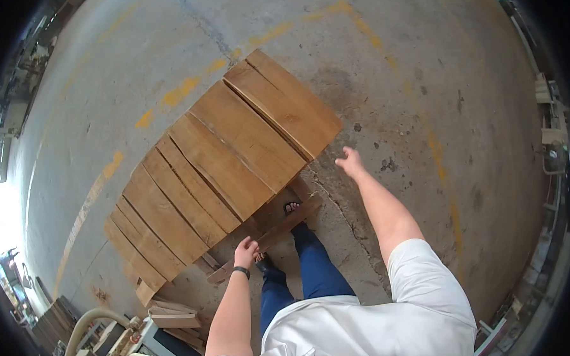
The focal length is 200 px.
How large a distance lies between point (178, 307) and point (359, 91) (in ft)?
7.698

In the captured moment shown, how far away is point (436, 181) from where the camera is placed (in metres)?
1.404

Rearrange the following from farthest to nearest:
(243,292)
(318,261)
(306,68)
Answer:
(306,68), (318,261), (243,292)

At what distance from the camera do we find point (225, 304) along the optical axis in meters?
0.401

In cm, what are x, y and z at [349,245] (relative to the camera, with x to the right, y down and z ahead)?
(49.0, 50.1, 135.7)

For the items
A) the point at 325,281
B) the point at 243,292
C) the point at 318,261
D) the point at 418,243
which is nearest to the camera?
the point at 418,243

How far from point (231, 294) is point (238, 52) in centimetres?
145.2

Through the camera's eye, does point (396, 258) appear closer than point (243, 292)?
Yes

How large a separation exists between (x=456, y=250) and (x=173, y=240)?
283.5cm

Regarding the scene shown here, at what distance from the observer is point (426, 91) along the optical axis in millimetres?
1353

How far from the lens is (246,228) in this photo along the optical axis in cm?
124.2

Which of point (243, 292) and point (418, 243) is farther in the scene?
point (243, 292)

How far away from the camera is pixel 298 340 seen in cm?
26.9

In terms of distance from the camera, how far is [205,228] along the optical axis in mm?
775

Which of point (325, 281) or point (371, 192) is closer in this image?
point (371, 192)

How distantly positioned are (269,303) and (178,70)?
160.9 cm

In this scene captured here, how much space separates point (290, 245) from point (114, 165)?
61.01 inches

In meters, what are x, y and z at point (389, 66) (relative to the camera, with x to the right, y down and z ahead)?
(0.890, -0.965, 1.292)

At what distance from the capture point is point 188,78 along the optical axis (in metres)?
1.163

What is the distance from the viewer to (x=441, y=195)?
1415mm

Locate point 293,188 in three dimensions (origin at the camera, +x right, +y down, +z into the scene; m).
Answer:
(0.050, 0.066, 1.171)

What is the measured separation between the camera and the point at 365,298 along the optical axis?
4.710 feet

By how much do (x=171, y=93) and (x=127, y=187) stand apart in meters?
0.788
